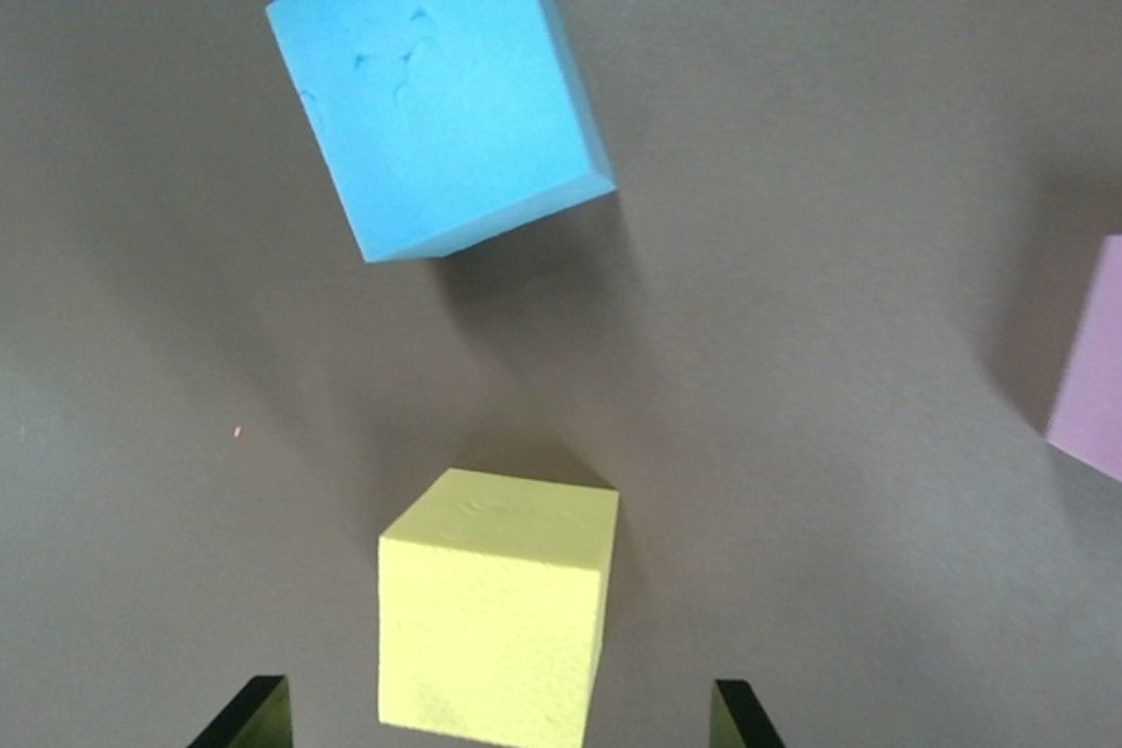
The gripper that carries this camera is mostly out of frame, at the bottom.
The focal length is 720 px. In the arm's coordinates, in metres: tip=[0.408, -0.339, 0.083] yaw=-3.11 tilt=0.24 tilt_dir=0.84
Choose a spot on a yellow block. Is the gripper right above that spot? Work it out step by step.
Yellow block: pixel (494, 608)
Going straight down, the gripper lands at: (523, 657)
Offset right in the picture: about -0.008 m
Offset up in the picture: about 0.013 m
Picture right, in the arm's axes = (cos(yaw), sin(yaw)) = (cos(-3.11), sin(-3.11)) = (-1.000, -0.032)
Picture up, in the arm's axes = (-sin(yaw), cos(yaw)) = (0.032, -1.000)
Move = offset right * picture right + offset up * picture up = -0.008 * (-1.000, -0.032) + 0.013 * (0.032, -1.000) = (0.008, -0.013) m
Target = tip + move = (0.408, -0.339) + (0.008, -0.013) = (0.416, -0.352) m
Length of the move = sqrt(0.008^2 + (-0.013)^2) = 0.015 m
Lined up (within 0.02 m)? 0.015 < 0.02, so yes
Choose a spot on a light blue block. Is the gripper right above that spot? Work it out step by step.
Light blue block: pixel (439, 118)
Going straight down, the gripper lands at: (523, 657)
Offset right in the picture: about -0.016 m
Offset up in the picture: about 0.134 m
Picture right, in the arm's axes = (cos(yaw), sin(yaw)) = (cos(-3.11), sin(-3.11)) = (-1.000, -0.032)
Picture up, in the arm's axes = (-sin(yaw), cos(yaw)) = (0.032, -1.000)
Move = offset right * picture right + offset up * picture up = -0.016 * (-1.000, -0.032) + 0.134 * (0.032, -1.000) = (0.020, -0.133) m
Target = tip + move = (0.408, -0.339) + (0.020, -0.133) = (0.428, -0.472) m
Length of the move = sqrt(0.020^2 + (-0.133)^2) = 0.134 m
Lined up (within 0.02 m)? 0.134 >= 0.02, so no
